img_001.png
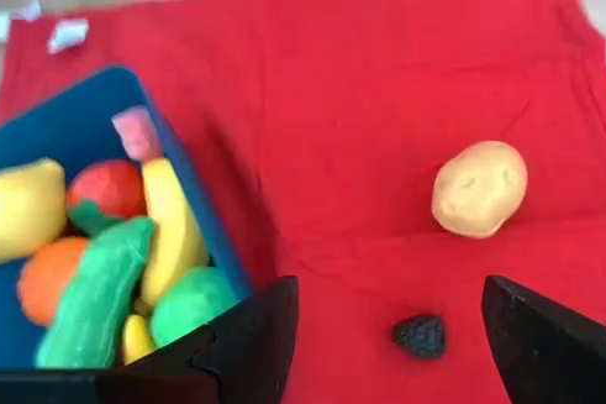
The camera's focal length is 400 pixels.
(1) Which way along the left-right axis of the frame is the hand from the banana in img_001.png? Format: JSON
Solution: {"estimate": "right"}
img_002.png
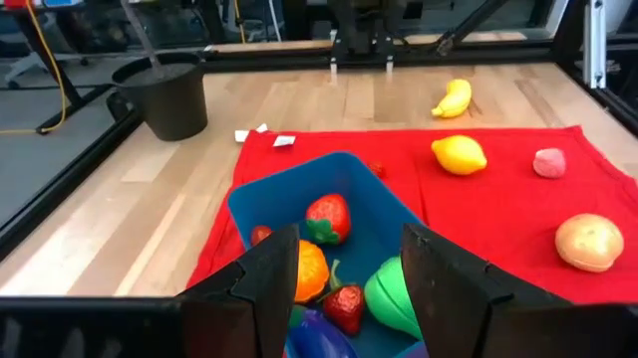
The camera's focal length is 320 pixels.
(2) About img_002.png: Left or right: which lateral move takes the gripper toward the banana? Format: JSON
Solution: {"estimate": "right"}
